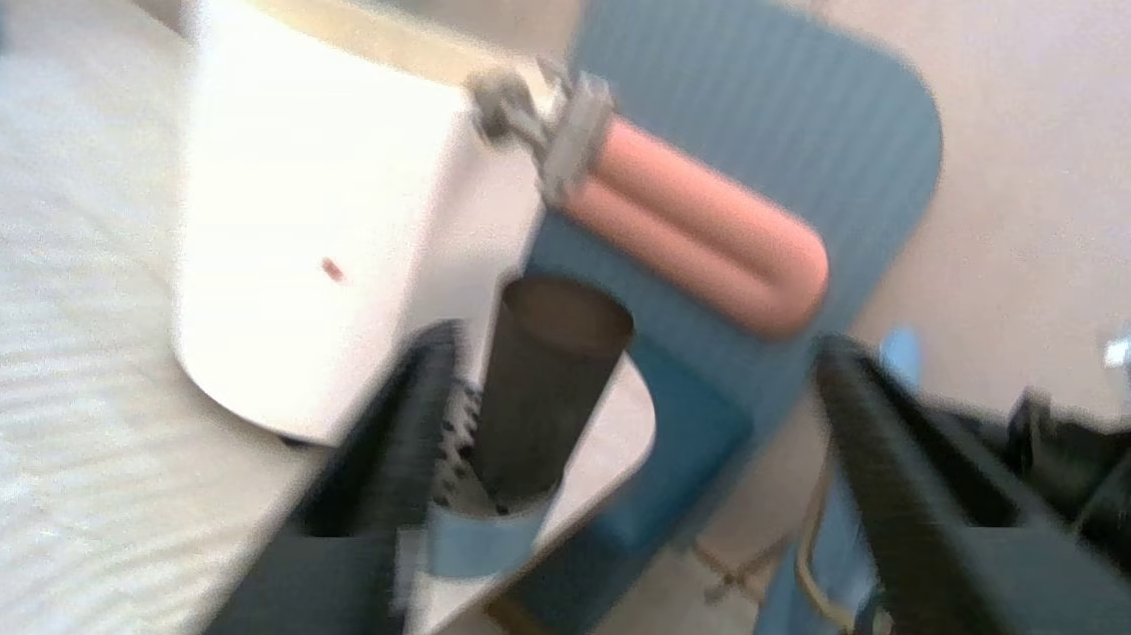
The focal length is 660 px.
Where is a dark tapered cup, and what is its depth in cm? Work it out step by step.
Pixel: (584, 320)
Opposite edges: (482, 482), (582, 282)
Apparent span = √((582 - 482)² + (482 - 282)²) = 224 px
True span ≈ 13.1 cm
Distance = focal length · true span / apparent span = 660 · 13.1 / 224 = 38.6 cm
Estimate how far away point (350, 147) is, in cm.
32.2
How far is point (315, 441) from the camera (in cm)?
42.1
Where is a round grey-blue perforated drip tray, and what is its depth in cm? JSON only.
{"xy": [483, 530], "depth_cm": 37.2}
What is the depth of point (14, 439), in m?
0.375
